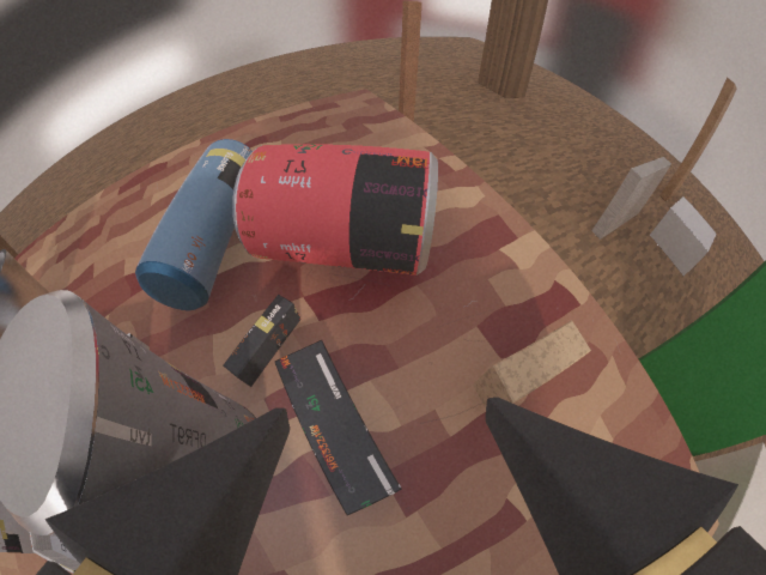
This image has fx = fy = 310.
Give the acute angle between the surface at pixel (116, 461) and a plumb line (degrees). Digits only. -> 0
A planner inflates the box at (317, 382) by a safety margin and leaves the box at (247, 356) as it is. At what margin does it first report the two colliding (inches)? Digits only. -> 0.3
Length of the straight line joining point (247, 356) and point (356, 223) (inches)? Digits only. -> 3.4
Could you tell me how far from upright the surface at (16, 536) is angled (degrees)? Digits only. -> 0
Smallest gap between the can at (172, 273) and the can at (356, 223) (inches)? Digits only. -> 0.8
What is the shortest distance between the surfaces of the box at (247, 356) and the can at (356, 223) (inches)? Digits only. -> 0.9
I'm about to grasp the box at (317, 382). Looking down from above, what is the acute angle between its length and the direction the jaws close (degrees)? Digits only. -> 64
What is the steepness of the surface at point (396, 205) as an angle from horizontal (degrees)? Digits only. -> 43
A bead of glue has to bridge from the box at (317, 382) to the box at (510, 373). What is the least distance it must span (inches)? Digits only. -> 2.3
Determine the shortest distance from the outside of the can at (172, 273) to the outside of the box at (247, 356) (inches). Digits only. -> 1.6
